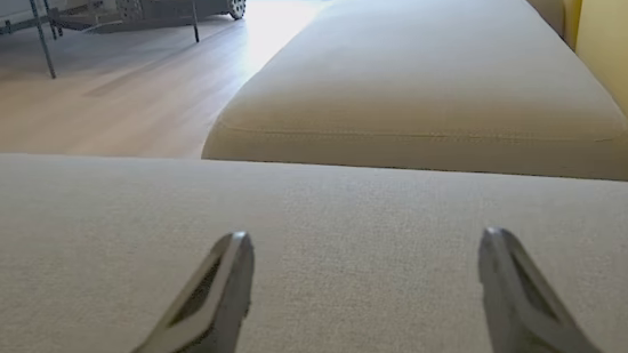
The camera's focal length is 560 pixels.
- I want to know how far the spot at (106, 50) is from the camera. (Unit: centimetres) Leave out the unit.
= 264.1
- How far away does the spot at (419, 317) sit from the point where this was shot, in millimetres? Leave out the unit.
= 297
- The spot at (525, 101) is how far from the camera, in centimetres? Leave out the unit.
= 71.2
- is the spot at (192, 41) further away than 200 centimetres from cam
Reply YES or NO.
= YES
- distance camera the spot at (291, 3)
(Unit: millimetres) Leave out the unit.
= 3678
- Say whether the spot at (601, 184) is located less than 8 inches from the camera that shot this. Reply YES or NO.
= NO
